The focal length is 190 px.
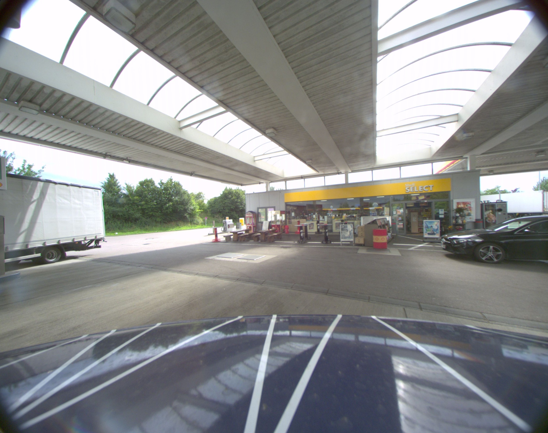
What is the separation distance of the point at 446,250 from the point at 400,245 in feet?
11.4

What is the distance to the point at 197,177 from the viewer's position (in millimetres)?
15141

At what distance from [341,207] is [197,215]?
27.0 m

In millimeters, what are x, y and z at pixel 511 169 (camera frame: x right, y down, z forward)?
(19902, -4137, 16176)

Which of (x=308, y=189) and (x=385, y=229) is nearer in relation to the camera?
(x=385, y=229)

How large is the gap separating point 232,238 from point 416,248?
12900 mm

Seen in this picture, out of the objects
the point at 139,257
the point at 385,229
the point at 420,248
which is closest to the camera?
the point at 420,248

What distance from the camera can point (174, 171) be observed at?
13382 mm

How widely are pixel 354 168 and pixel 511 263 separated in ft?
31.3

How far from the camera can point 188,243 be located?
15446 mm

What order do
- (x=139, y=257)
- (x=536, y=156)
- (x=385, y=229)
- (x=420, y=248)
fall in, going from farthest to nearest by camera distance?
(x=536, y=156)
(x=385, y=229)
(x=139, y=257)
(x=420, y=248)

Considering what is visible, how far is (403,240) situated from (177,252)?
13.6 m

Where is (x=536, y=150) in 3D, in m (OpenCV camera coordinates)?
(14.41, -3.73, 10.62)

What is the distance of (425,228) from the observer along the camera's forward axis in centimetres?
1027

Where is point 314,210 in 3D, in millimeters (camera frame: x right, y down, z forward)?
(5310, -1045, 25630)

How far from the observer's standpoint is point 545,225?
5570 millimetres

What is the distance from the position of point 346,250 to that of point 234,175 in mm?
9360

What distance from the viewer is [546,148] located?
34.4 feet

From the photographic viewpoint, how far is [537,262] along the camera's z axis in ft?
18.0

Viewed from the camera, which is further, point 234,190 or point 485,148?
point 234,190

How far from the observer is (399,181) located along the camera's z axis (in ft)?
43.6

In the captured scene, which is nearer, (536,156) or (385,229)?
(385,229)

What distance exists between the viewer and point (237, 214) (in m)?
42.4
